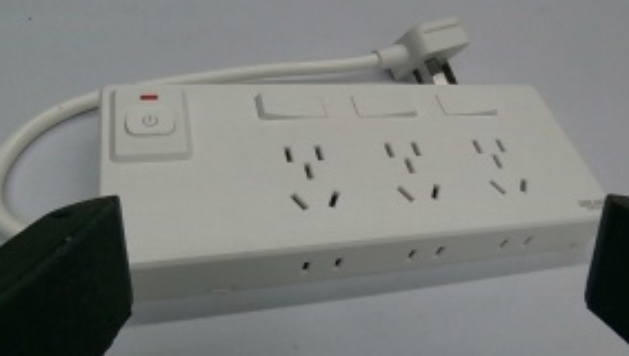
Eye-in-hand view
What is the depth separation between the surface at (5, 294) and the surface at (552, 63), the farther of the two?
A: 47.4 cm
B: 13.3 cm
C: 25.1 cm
C: 25.1 cm
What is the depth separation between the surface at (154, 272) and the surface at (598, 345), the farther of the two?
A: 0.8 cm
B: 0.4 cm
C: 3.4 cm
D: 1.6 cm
C: 3.4 cm
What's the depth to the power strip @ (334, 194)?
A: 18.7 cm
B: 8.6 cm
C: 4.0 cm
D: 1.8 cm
A: 18.7 cm
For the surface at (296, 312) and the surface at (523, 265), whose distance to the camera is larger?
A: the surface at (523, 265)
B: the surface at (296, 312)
A: the surface at (523, 265)
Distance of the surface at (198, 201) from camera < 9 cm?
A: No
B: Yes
A: No
